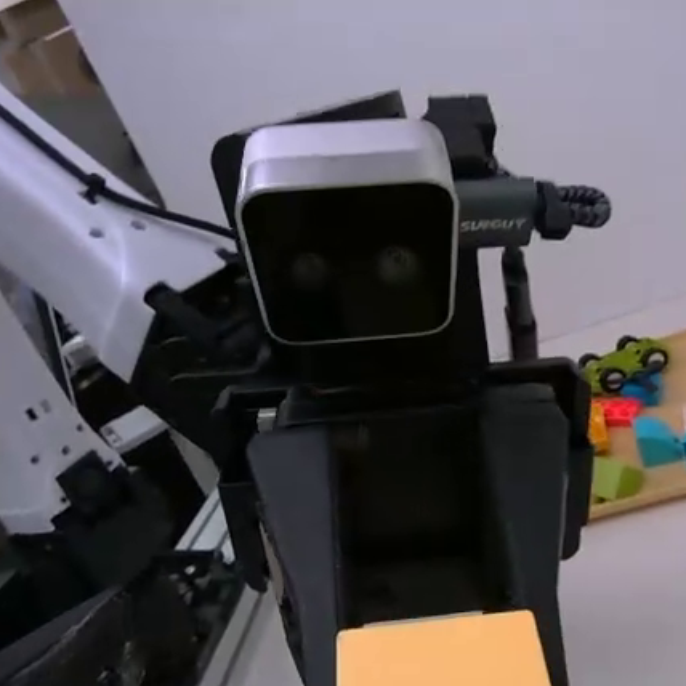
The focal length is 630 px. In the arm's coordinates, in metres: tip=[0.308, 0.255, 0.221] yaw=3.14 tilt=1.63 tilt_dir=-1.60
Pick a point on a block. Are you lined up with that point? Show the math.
Block: at (447, 678)
Going straight down, the gripper lands at: (436, 630)
Gap right in the image ≈ 0.001 m
Gap up in the image ≈ -0.007 m
Image right, in the arm's axes = (cos(yaw), sin(yaw)) = (cos(3.14), sin(3.14)) = (-1.000, 0.002)
Image up, in the arm's axes = (-sin(yaw), cos(yaw)) = (-0.002, -1.000)
Move = gap right · image right + gap up · image up = 0.001 · (-1.000, 0.002) + (-0.007) · (-0.002, -1.000) = (-0.001, 0.007) m
Goal = tip + move = (0.308, 0.255) + (-0.001, 0.007) = (0.307, 0.262) m
Distance to move = √((-0.001)² + 0.007²) = 0.007 m
Lined up (within 0.02 m)? 0.007 < 0.02, so yes
